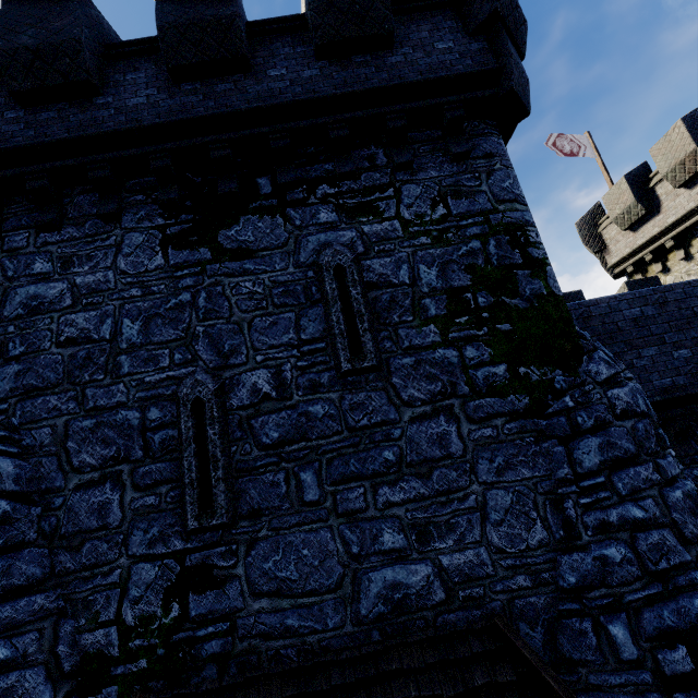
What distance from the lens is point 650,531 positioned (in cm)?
428

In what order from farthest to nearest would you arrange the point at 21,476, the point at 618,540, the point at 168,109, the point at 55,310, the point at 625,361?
the point at 625,361 > the point at 168,109 > the point at 55,310 > the point at 21,476 > the point at 618,540

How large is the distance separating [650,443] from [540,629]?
2.80 m

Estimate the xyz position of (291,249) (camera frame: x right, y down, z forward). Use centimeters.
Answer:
(-93, -162, 567)

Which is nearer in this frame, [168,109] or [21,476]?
[21,476]

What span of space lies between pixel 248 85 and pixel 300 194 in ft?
6.82

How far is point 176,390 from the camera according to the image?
5051mm

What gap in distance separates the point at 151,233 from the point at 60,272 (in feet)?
5.02

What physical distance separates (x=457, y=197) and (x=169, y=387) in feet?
18.0

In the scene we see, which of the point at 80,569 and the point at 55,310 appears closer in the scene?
the point at 80,569

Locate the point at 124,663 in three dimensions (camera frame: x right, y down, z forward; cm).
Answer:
(-270, 379, 421)

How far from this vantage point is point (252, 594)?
4379 mm

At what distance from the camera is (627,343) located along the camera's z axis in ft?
26.4

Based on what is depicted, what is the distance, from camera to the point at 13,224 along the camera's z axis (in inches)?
231

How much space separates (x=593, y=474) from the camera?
462 cm

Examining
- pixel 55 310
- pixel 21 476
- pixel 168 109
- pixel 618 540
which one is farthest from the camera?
pixel 168 109

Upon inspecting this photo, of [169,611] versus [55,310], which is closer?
[169,611]

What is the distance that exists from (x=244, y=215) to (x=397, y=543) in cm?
548

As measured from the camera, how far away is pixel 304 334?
208 inches

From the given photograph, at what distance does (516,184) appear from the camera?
6023 millimetres

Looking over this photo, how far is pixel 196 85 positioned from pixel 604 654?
32.5ft

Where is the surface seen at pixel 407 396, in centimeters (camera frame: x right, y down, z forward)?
(84, 68, 501)

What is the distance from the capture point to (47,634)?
4188 millimetres
